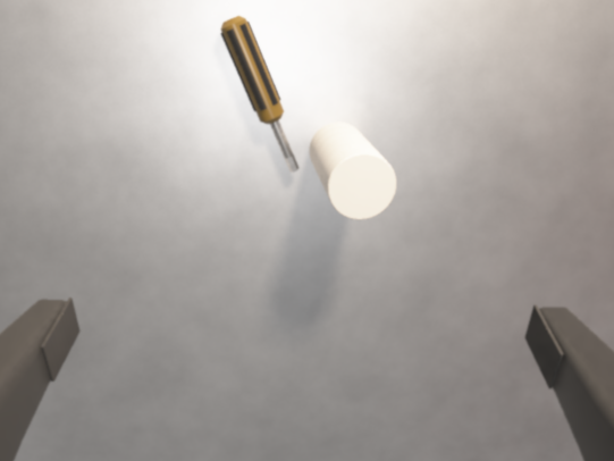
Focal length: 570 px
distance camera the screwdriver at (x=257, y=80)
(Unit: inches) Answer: 12.8
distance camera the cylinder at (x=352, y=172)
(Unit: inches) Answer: 11.4
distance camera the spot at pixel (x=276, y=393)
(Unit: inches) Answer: 17.0
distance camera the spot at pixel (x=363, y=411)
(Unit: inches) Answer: 17.7
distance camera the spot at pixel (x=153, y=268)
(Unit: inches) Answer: 15.0
